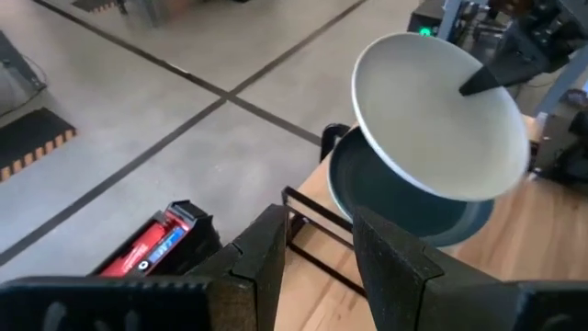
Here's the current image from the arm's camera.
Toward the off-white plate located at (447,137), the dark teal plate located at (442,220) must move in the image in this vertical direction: up.
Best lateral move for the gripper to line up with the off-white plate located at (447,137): right.
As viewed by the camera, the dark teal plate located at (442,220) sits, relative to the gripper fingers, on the right.
